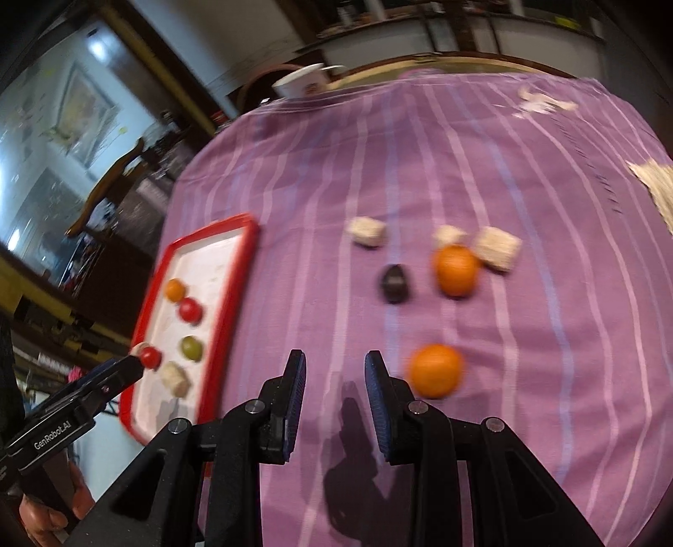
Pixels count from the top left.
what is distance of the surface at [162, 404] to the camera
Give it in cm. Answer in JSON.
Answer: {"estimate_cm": 25.1}
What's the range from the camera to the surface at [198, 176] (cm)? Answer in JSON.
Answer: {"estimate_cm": 42.3}
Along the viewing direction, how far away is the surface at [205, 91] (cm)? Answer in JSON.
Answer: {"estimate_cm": 118.0}
